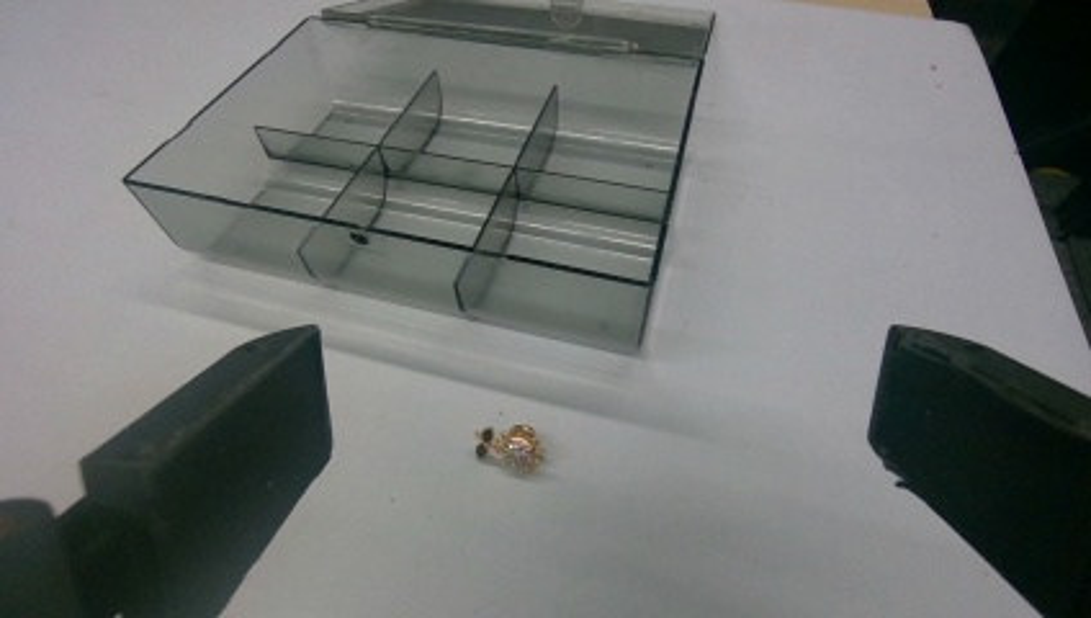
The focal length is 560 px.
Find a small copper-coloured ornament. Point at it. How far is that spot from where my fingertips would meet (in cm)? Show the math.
Where the fingertips would meet: at (588, 351), depth ≈ 11.2 cm
Small copper-coloured ornament: at (515, 446), depth ≈ 16.6 cm
Forward = object depth − fingertip depth = 16.6 − 11.2 = 5.4 cm
Right of the fingertips ≈ -1.7 cm
Down from the fingertips ≈ 3.2 cm
Straight-line distance = √(forward² + right² + down²) = √(5.4² + (-1.7)² + 3.2²) = 6.5 cm
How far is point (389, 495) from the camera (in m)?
0.17
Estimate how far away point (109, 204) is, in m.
0.25
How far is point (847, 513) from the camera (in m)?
0.16
